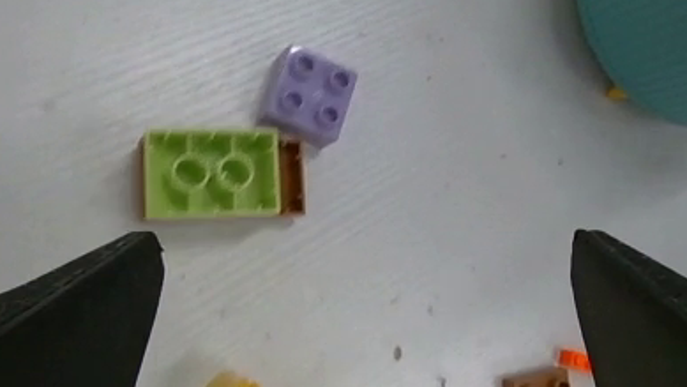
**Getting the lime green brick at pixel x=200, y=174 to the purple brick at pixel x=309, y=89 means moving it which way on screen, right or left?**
Right.

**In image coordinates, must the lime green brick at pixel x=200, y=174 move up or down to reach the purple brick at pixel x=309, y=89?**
Up.

